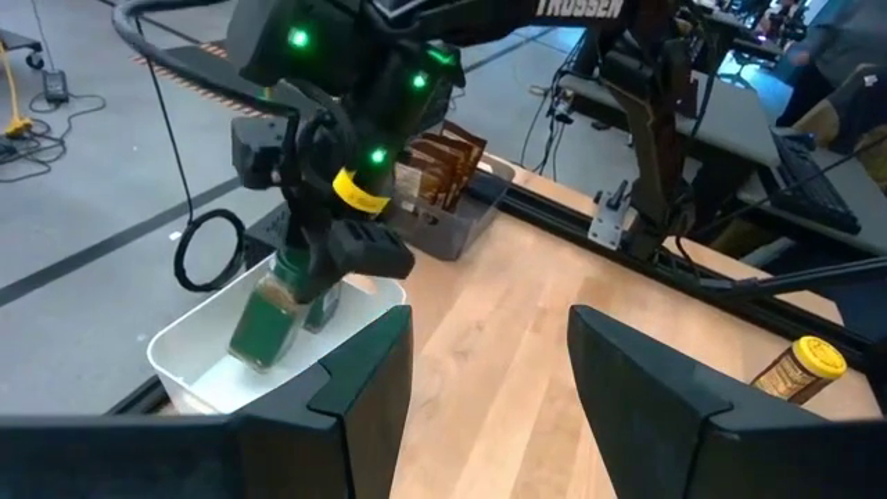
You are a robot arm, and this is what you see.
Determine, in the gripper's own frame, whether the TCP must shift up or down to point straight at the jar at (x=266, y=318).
Move the gripper down.
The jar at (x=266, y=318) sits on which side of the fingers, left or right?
Left.
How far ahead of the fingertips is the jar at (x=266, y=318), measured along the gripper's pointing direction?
9.4 in ahead.
